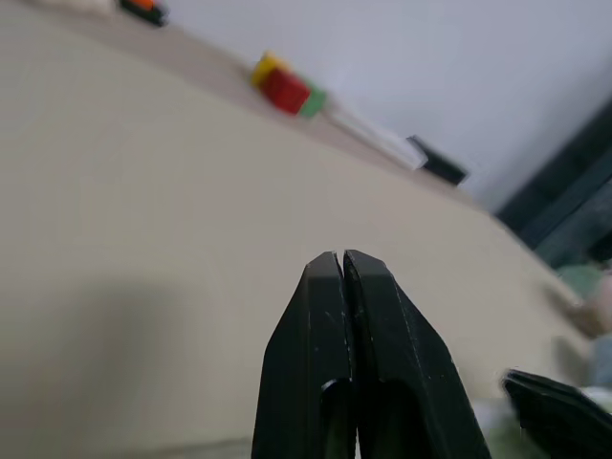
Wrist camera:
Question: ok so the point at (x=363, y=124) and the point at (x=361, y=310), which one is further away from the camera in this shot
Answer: point at (x=363, y=124)

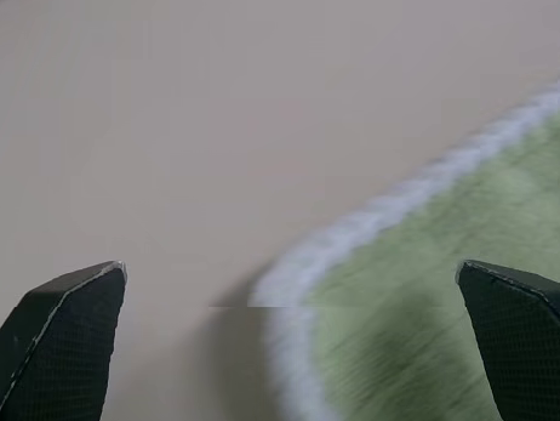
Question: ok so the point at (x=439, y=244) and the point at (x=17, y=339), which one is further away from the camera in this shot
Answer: point at (x=439, y=244)

